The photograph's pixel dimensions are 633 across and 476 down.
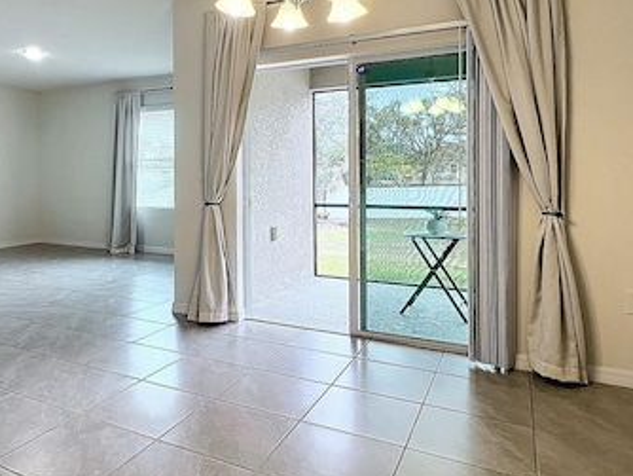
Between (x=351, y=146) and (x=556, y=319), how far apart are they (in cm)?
165

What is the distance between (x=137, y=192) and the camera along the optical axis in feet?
24.1

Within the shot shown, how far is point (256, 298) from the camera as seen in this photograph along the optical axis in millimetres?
4681

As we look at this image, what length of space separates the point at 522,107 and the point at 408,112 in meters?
0.76

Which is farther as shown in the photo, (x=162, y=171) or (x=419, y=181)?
(x=162, y=171)

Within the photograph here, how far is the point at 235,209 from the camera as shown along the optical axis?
13.3ft

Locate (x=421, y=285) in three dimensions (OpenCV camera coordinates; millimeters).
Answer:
(692, 306, 3842)

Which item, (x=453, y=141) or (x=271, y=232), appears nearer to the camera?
(x=453, y=141)

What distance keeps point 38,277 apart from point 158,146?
2660 millimetres

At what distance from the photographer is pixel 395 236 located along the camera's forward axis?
3.83 metres

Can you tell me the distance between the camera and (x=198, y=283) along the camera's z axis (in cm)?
406

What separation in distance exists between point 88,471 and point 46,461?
0.66 ft

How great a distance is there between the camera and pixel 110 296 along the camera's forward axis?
15.7ft

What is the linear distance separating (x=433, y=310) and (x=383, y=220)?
69 cm

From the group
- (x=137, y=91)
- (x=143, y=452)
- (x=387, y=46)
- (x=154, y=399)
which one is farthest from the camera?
(x=137, y=91)

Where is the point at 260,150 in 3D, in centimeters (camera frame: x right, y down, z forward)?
(-54, -82, 458)

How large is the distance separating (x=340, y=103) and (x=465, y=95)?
2753 millimetres

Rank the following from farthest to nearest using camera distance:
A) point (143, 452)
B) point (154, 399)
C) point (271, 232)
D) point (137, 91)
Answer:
1. point (137, 91)
2. point (271, 232)
3. point (154, 399)
4. point (143, 452)

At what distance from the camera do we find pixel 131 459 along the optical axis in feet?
6.95

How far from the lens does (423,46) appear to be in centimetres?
345

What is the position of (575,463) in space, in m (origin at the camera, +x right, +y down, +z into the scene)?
(1.00, 0.89, 2.41)

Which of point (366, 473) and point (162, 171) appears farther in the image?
point (162, 171)

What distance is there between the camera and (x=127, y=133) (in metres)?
7.11
